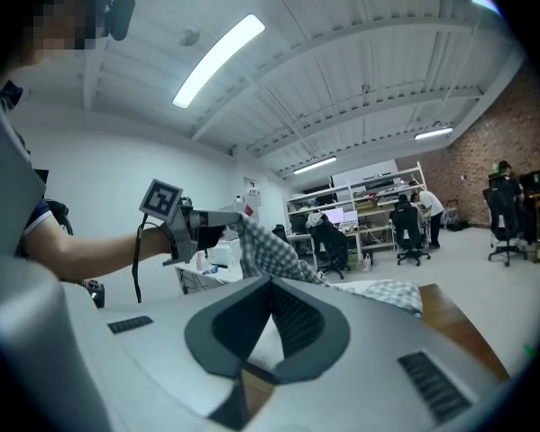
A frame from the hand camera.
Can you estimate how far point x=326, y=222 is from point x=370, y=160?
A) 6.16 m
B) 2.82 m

B

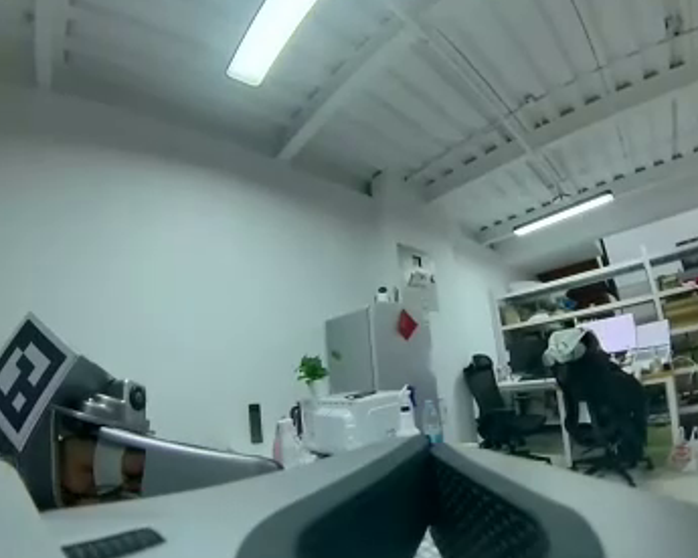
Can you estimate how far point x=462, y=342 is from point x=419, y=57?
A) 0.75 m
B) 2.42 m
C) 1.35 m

B

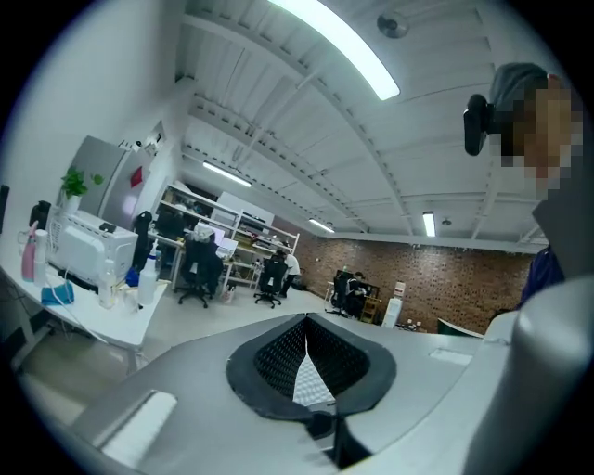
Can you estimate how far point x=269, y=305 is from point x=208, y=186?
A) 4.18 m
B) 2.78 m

A

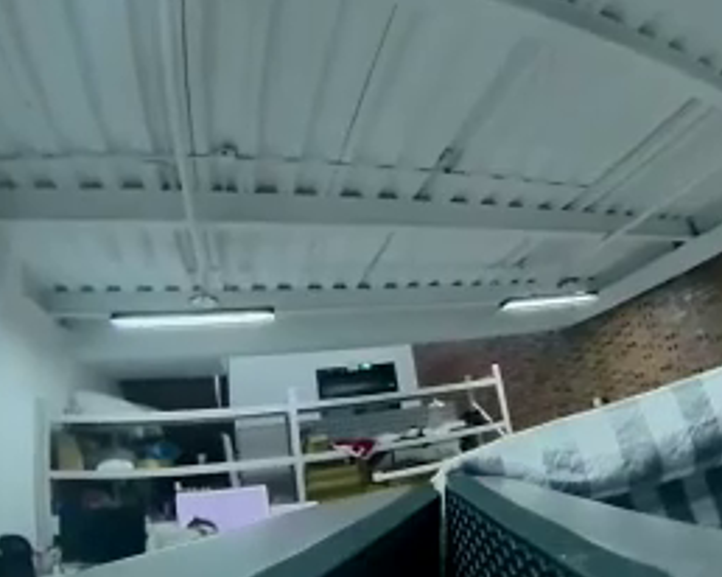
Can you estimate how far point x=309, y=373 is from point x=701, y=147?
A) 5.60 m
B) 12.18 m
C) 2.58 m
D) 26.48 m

A

